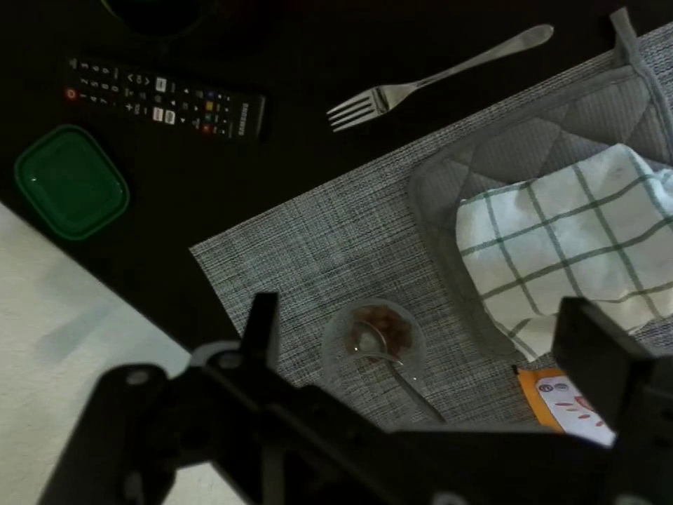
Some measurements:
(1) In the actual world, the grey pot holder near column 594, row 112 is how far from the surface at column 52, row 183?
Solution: Approx. 0.468 m.
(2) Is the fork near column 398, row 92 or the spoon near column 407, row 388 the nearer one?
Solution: The fork.
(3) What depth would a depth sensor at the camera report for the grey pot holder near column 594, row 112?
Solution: Approx. 0.406 m.
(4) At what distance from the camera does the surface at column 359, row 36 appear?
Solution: Approx. 0.408 m.
